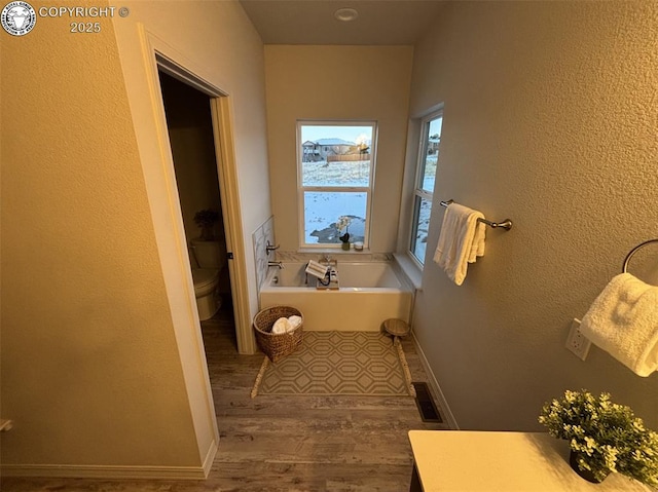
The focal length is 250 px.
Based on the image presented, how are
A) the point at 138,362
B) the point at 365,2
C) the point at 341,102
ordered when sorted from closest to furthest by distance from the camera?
the point at 138,362 < the point at 365,2 < the point at 341,102

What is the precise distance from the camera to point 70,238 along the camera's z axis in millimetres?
893

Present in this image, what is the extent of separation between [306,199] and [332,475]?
248 centimetres

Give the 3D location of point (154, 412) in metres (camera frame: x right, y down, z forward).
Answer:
(-0.80, 0.77, 1.16)

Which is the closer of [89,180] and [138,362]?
[89,180]

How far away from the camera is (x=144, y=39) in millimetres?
802

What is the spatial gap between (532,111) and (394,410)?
5.92 ft

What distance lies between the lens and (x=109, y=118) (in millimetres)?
768

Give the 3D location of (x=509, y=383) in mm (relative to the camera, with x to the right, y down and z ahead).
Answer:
(791, 604, 1104)

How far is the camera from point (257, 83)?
225 cm

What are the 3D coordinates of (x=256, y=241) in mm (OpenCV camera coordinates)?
(-626, -36, 2176)

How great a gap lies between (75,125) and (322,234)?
253 cm

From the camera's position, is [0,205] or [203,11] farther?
[203,11]

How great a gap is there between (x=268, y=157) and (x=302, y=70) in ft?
3.00

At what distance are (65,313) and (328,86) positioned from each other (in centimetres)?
267

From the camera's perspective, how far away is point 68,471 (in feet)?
4.18

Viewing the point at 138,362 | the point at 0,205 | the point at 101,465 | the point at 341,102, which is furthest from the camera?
the point at 341,102

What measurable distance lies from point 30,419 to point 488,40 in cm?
284

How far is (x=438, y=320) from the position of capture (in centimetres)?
182

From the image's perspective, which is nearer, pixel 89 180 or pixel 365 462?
pixel 89 180

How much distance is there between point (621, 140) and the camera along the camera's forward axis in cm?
70

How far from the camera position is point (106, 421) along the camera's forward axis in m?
1.17

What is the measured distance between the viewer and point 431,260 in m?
1.97
